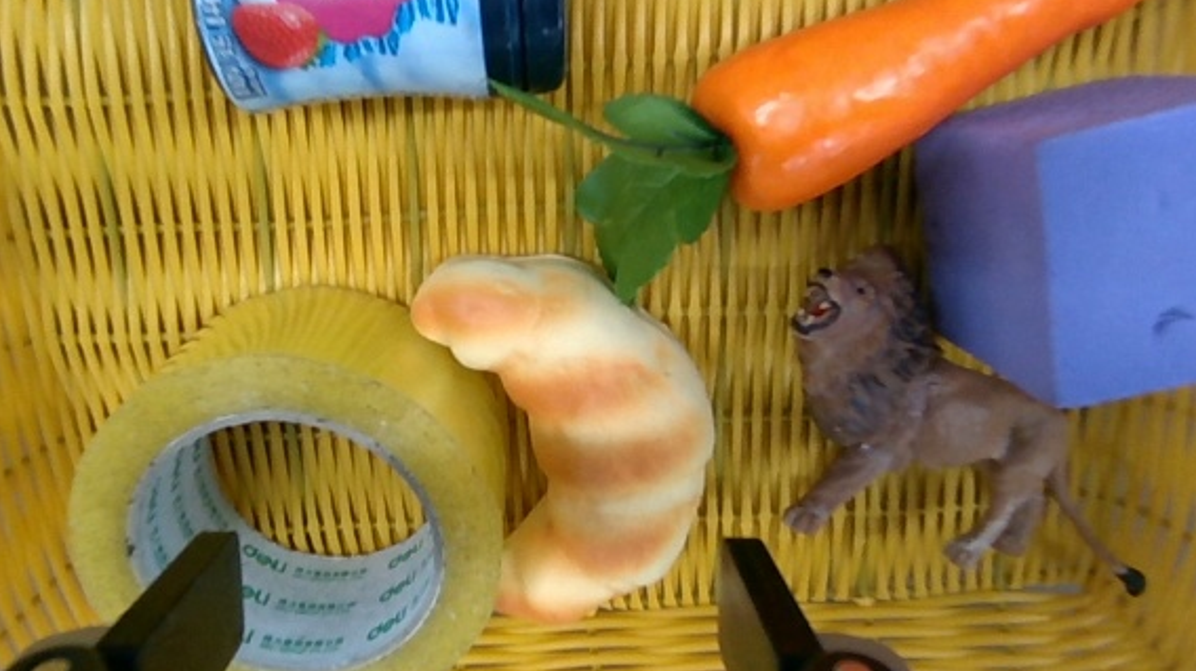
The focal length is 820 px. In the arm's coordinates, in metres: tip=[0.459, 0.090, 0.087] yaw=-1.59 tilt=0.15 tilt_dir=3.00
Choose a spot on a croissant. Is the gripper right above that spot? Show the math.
Croissant: at (613, 398)
Going straight down, the gripper lands at: (504, 416)
Error right in the picture ≈ 0.029 m
Error up in the picture ≈ 0.012 m
Picture right, in the arm's axes = (cos(yaw), sin(yaw)) = (cos(-1.59), sin(-1.59)) = (-0.019, -1.000)
Picture up, in the arm's axes = (-sin(yaw), cos(yaw)) = (1.000, -0.019)
Move = error right * picture right + error up * picture up = 0.029 * (-0.019, -1.000) + 0.012 * (1.000, -0.019) = (0.011, -0.029) m
New position = tip + move = (0.459, 0.090) + (0.011, -0.029) = (0.470, 0.061) m
Distance to move = sqrt(0.011^2 + (-0.029)^2) = 0.031 m
Lined up (within 0.02 m)? 0.031 >= 0.02, so no
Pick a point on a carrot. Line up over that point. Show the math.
Carrot: at (815, 104)
Going straight down, the gripper lands at: (504, 416)
Error right in the picture ≈ 0.074 m
Error up in the picture ≈ 0.085 m
Picture right, in the arm's axes = (cos(yaw), sin(yaw)) = (cos(-1.59), sin(-1.59)) = (-0.019, -1.000)
Picture up, in the arm's axes = (-sin(yaw), cos(yaw)) = (1.000, -0.019)
Move = error right * picture right + error up * picture up = 0.074 * (-0.019, -1.000) + 0.085 * (1.000, -0.019) = (0.084, -0.076) m
New position = tip + move = (0.459, 0.090) + (0.084, -0.076) = (0.543, 0.014) m
Distance to move = sqrt(0.084^2 + (-0.076)^2) = 0.113 m
Already lined up (within 0.02 m)? 0.113 >= 0.02, so no
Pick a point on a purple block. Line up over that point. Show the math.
Purple block: at (1068, 194)
Going straight down, the gripper lands at: (504, 416)
Error right in the picture ≈ 0.123 m
Error up in the picture ≈ 0.067 m
Picture right, in the arm's axes = (cos(yaw), sin(yaw)) = (cos(-1.59), sin(-1.59)) = (-0.019, -1.000)
Picture up, in the arm's axes = (-sin(yaw), cos(yaw)) = (1.000, -0.019)
Move = error right * picture right + error up * picture up = 0.123 * (-0.019, -1.000) + 0.067 * (1.000, -0.019) = (0.065, -0.124) m
New position = tip + move = (0.459, 0.090) + (0.065, -0.124) = (0.524, -0.034) m
Distance to move = sqrt(0.065^2 + (-0.124)^2) = 0.140 m
Already lined up (within 0.02 m)? 0.140 >= 0.02, so no
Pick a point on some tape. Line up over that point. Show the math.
Tape: at (348, 636)
Going straight down, the gripper lands at: (504, 416)
Error right in the picture ≈ -0.045 m
Error up in the picture ≈ -0.063 m
Picture right, in the arm's axes = (cos(yaw), sin(yaw)) = (cos(-1.59), sin(-1.59)) = (-0.019, -1.000)
Picture up, in the arm's axes = (-sin(yaw), cos(yaw)) = (1.000, -0.019)
Move = error right * picture right + error up * picture up = -0.045 * (-0.019, -1.000) + (-0.063) * (1.000, -0.019) = (-0.062, 0.046) m
New position = tip + move = (0.459, 0.090) + (-0.062, 0.046) = (0.397, 0.136) m
Distance to move = sqrt((-0.062)^2 + 0.046^2) = 0.077 m
Already lined up (within 0.02 m)? 0.077 >= 0.02, so no
